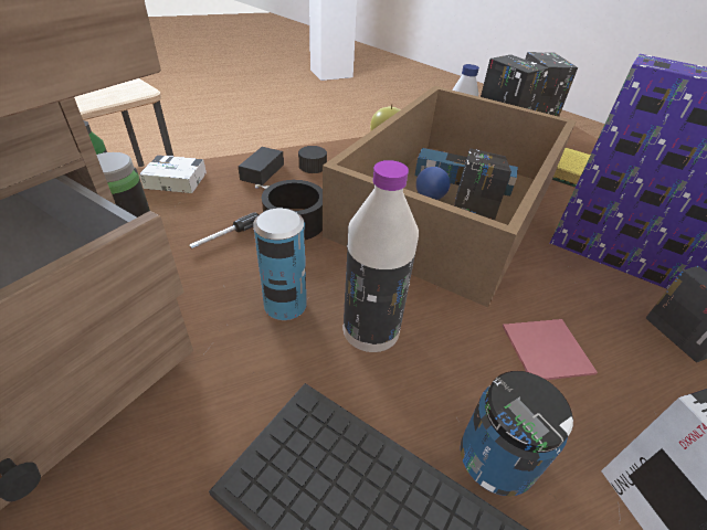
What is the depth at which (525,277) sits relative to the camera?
601mm

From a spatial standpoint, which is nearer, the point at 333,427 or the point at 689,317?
the point at 333,427

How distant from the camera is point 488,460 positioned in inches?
14.02

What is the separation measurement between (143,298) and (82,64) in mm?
200

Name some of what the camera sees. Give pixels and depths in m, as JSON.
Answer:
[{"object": "bottle", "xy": [379, 262], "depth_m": 0.399}, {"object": "sponge", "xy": [570, 167], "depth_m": 0.795}, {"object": "cap", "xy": [312, 159], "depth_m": 0.763}, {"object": "tile", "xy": [548, 349], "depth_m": 0.503}]

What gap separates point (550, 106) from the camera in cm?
87.7

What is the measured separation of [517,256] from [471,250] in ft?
0.510

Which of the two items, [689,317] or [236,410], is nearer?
[236,410]

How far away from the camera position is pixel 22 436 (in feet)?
1.086

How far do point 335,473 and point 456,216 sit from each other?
11.97 inches

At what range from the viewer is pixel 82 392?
361 millimetres

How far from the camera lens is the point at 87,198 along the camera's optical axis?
0.372 meters

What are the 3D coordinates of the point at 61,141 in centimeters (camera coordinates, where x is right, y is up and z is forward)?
(-23.4, 9.8, 34.1)

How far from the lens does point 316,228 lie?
0.637 m

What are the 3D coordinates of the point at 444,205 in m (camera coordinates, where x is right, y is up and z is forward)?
(0.109, 0.071, 0.510)

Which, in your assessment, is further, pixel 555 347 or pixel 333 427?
pixel 555 347

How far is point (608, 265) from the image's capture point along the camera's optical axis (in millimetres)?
628

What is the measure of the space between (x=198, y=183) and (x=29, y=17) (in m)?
0.573
